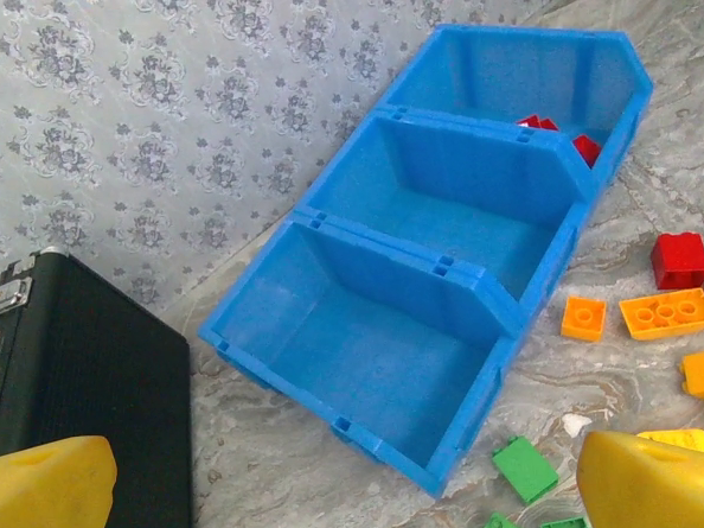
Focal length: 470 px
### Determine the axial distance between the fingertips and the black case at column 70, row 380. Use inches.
Approximately 8.6 in.

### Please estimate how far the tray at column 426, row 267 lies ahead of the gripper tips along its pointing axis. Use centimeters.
Approximately 28.1 cm.

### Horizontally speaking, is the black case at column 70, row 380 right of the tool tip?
No.

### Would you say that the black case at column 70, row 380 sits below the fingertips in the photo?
No.

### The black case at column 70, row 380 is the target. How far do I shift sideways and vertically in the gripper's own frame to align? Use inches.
Left 8.3 in and down 5.8 in.

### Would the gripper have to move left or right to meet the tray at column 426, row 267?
Right.

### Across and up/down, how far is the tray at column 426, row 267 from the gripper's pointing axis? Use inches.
Right 2.7 in and down 3.1 in.

